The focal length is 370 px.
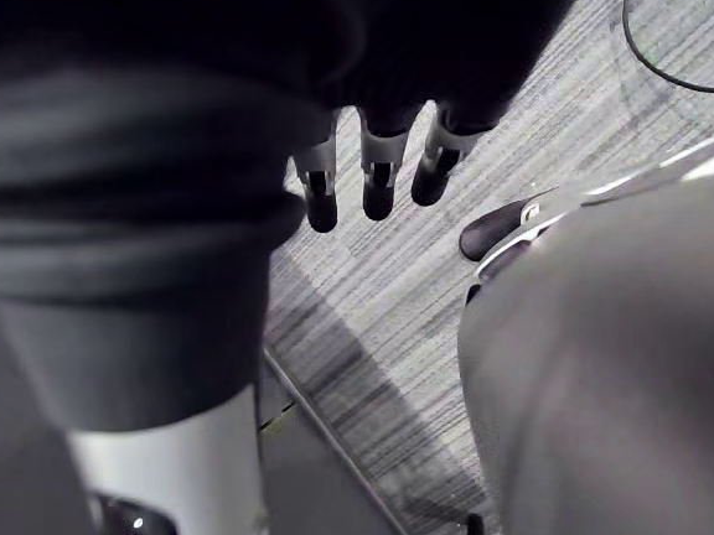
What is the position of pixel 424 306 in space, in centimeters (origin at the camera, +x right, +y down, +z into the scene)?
(10.8, 6.4, 61.3)

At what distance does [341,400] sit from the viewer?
0.664 metres

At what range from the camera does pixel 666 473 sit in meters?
0.078

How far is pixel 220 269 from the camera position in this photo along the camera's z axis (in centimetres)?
5.3

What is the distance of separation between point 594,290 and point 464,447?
1.841 ft

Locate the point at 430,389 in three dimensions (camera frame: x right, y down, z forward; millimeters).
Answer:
(120, 200, 612)

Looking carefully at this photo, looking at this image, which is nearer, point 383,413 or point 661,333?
point 661,333

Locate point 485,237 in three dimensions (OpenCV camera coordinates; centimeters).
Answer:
(18.8, -4.4, 57.4)

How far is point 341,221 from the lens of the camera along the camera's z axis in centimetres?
65.6

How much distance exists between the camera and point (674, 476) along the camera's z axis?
0.077 metres

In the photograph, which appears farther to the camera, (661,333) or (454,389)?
(454,389)

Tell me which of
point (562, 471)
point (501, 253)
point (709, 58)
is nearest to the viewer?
point (562, 471)

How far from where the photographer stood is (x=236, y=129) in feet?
0.159

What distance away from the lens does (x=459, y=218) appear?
0.597m

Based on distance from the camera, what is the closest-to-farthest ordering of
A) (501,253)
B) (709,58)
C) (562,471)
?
1. (562,471)
2. (501,253)
3. (709,58)

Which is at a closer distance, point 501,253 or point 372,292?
point 501,253

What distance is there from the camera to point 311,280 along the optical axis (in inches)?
26.57

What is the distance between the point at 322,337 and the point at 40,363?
0.633 metres

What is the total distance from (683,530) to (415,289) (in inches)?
21.59

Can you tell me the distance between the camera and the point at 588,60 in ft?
1.786

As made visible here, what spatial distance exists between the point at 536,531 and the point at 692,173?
0.482 feet

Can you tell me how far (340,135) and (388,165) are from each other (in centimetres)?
53.5

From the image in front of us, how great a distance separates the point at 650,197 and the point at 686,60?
0.537 metres
